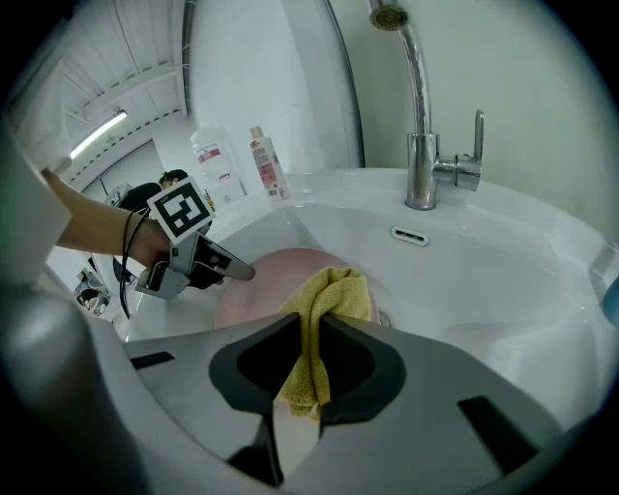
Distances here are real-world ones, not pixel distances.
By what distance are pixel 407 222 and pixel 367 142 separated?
0.35 m

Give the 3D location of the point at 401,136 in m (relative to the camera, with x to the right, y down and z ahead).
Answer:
(0.243, -0.283, 0.293)

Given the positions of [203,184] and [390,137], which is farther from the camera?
[203,184]

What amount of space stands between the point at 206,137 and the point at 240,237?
47.79 inches

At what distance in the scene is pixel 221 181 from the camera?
1093 mm

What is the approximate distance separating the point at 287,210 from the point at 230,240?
0.16m

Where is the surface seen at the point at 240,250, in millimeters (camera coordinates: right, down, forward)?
(-164, 16, 326)

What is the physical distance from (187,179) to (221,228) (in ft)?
0.77

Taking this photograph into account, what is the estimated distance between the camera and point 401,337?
6.1cm

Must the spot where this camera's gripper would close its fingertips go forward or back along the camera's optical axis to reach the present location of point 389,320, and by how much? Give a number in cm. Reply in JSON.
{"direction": "forward", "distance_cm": 9.3}

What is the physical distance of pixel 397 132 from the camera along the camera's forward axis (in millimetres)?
295

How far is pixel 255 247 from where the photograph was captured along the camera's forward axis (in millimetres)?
348

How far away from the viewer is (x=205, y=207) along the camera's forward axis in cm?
15.4

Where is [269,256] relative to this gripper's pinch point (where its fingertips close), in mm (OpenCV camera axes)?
(-63, -31, 143)

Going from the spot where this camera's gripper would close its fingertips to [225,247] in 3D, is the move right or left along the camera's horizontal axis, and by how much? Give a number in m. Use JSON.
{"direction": "left", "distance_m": 0.183}

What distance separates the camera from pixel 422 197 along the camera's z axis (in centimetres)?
17.7

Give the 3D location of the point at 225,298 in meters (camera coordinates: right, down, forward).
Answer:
(-0.143, 0.092, 0.221)

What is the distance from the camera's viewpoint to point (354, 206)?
24.1 cm

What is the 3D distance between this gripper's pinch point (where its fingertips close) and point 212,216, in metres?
0.15

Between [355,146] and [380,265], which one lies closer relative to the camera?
[380,265]

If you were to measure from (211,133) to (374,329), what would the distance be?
149.8 cm

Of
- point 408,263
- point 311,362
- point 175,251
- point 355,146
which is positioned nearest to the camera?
point 311,362

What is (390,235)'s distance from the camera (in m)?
0.20

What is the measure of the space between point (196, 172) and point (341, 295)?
155.5cm

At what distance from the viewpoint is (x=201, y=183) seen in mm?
1077

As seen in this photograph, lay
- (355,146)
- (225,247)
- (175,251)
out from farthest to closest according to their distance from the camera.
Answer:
(355,146) → (225,247) → (175,251)

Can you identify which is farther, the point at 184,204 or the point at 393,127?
the point at 393,127
